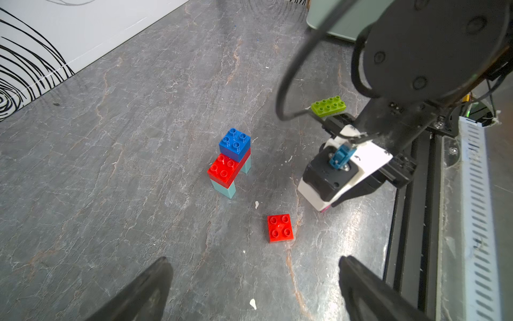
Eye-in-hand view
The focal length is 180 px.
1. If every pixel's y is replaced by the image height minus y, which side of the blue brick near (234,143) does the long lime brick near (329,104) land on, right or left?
right
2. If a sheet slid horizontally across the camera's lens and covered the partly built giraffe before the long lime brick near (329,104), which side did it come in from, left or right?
left
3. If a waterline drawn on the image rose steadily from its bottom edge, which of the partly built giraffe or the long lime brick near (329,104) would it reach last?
the long lime brick
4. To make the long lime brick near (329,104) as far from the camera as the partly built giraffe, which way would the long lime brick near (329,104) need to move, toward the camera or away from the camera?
toward the camera
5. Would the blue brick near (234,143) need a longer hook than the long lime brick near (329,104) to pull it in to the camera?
no
